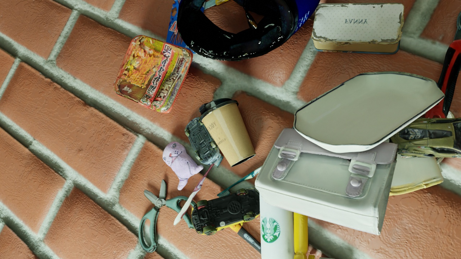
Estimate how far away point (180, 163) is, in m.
0.75
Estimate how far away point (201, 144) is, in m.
0.74
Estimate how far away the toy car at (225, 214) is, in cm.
69.4
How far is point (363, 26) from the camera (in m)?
0.64
